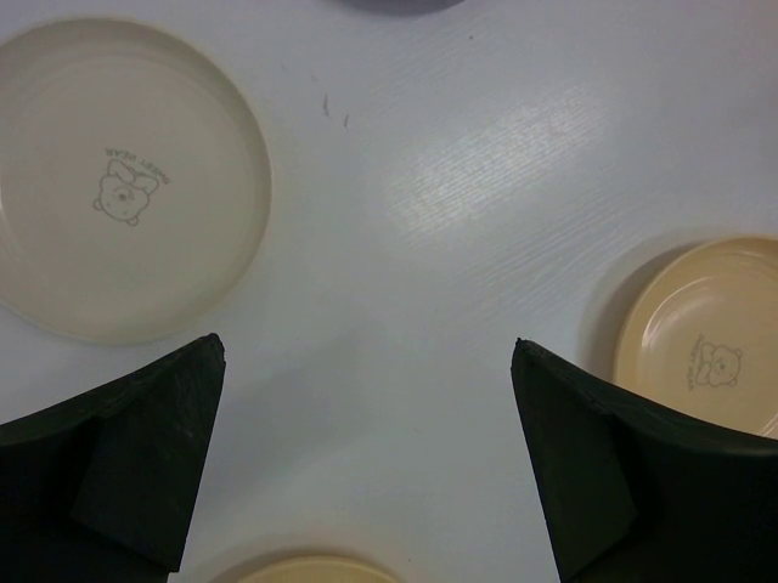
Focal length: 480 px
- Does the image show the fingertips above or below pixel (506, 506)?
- The fingertips appear above pixel (506, 506) in the image.
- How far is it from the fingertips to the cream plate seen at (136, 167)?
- It's 24.7 cm.
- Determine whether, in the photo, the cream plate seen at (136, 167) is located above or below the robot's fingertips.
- In the photo, the cream plate seen at (136, 167) is above the robot's fingertips.
